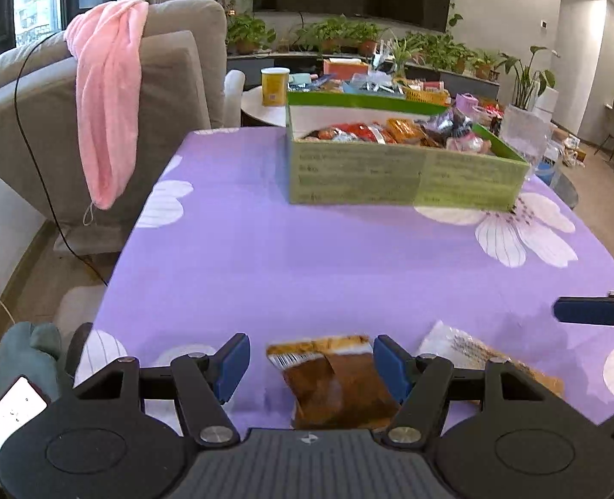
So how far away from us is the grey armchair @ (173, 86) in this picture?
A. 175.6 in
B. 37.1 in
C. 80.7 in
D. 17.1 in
D

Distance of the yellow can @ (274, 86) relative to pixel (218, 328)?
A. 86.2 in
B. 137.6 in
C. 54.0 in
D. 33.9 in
D

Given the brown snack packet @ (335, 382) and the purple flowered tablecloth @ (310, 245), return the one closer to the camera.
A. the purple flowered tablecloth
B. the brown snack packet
B

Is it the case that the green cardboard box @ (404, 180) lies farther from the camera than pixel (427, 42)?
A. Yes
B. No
B

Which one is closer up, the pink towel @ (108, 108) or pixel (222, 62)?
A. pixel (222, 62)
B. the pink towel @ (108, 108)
B

